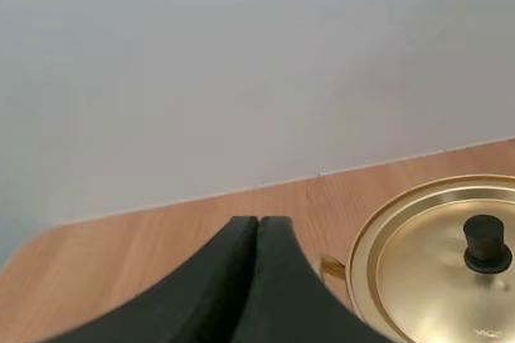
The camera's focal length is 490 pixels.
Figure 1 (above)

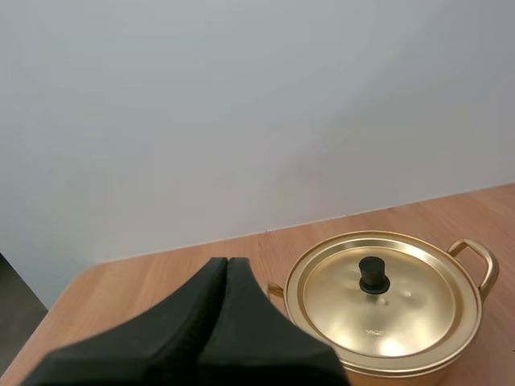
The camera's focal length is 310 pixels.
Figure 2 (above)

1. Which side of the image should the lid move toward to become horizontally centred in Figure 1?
left
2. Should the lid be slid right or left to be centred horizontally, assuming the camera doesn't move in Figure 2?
left
